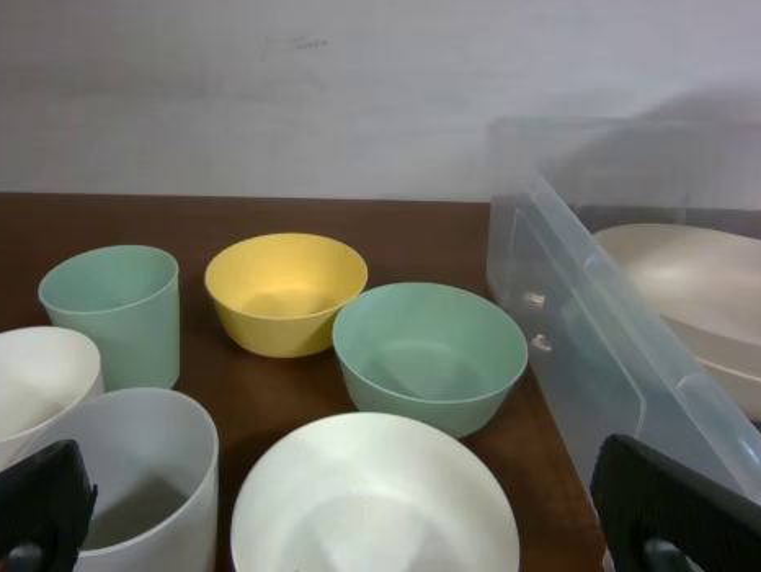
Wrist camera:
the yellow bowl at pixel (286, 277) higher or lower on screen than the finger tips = Higher.
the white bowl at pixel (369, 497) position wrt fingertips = 0.012 metres to the right / 0.150 metres down / 0.126 metres forward.
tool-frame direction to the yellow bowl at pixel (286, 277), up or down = Down.
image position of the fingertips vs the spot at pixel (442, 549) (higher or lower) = Higher.
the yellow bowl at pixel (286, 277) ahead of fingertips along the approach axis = 0.331 metres.
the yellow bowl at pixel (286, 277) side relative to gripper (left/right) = Left.
